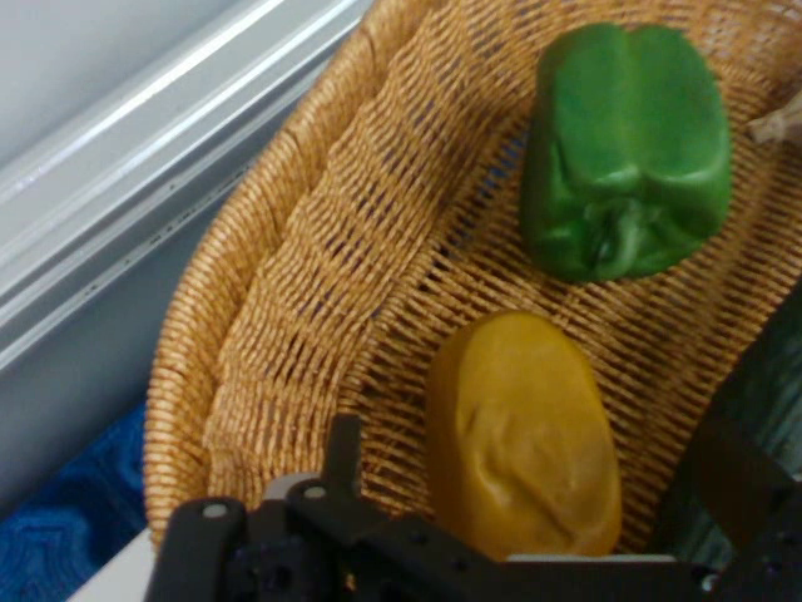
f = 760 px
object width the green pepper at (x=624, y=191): 7 cm
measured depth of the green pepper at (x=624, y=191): 25 cm
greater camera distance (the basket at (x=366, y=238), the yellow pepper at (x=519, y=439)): the basket
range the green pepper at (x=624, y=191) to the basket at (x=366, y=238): 10 cm
